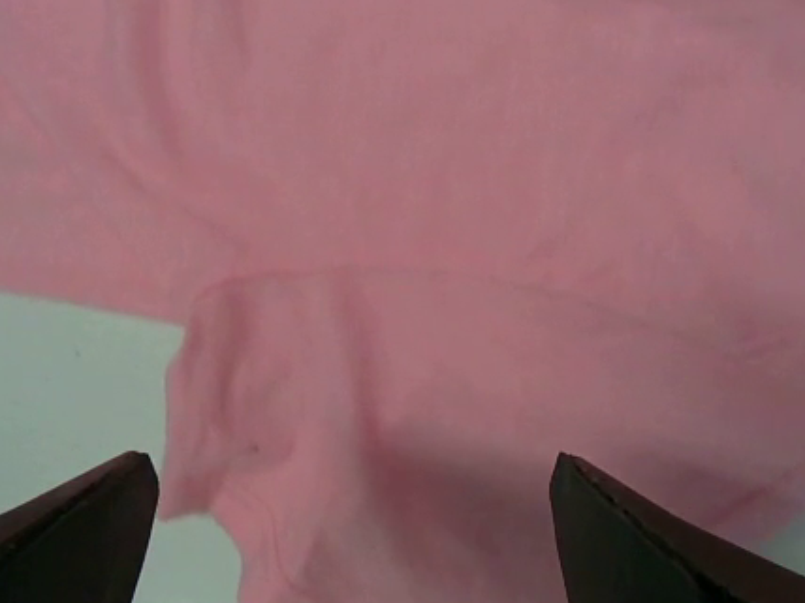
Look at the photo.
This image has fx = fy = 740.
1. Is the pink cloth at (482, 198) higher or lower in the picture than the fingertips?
higher
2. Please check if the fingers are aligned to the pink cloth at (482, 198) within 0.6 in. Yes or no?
no
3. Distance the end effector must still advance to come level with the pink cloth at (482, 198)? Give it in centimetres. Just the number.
9.2
